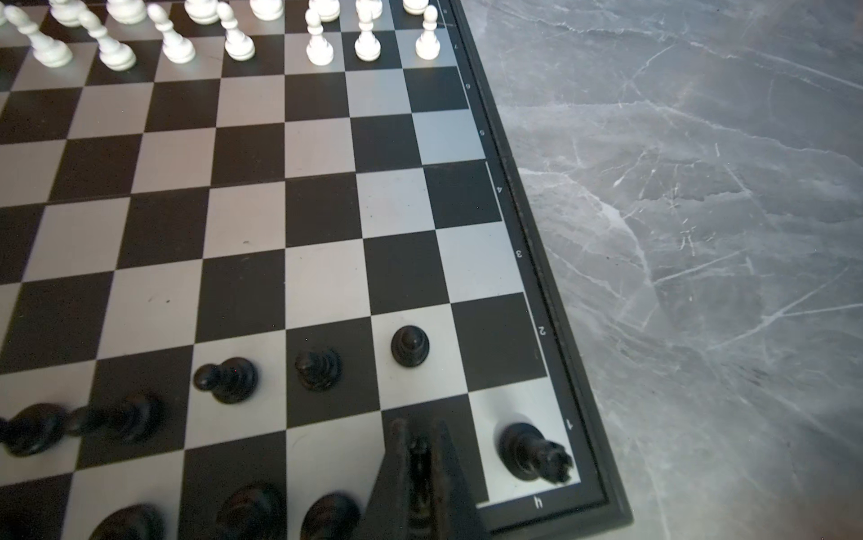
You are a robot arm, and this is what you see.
To move the black pawn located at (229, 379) farther from the middle of the picture, which way would it have to go, right or left? left
When the black chessman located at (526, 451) is pulled away from the black pawn, which side of the black chessman goes last, left or right? left
When the board located at (262, 209) is dragged toward the photo's centre, which side of it leads, left or right? right
